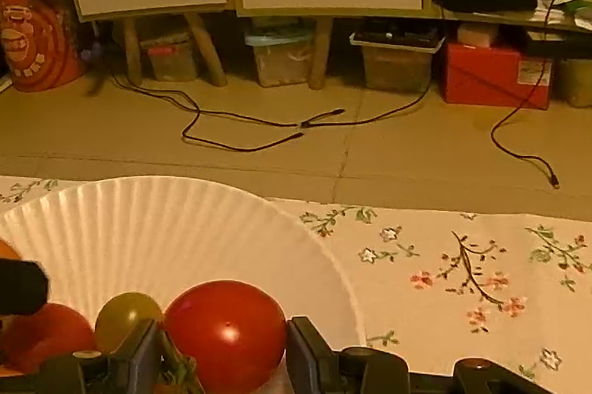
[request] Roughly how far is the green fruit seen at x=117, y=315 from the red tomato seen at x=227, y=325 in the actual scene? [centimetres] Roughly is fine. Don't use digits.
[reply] eight centimetres
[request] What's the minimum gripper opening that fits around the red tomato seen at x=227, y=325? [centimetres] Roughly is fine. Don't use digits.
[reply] three centimetres
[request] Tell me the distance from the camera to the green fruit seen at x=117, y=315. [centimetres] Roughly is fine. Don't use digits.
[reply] twenty centimetres
